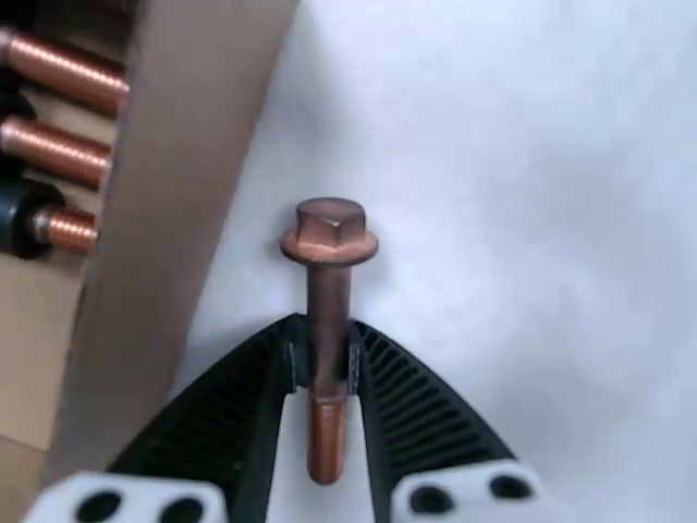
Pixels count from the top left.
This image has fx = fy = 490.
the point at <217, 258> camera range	15.0 centimetres
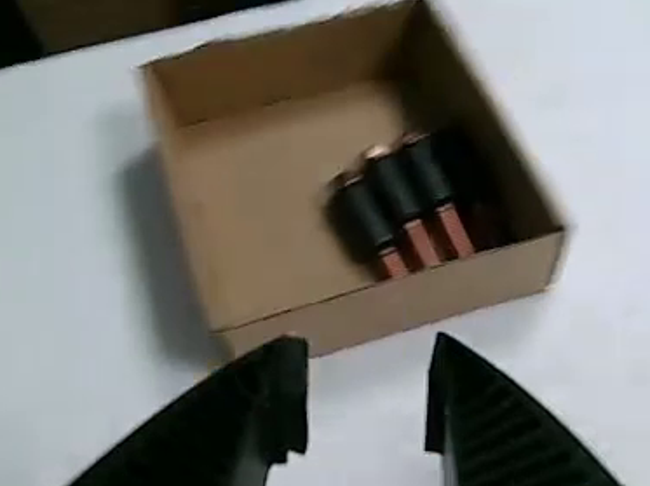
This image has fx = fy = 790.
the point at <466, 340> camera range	36.1 centimetres
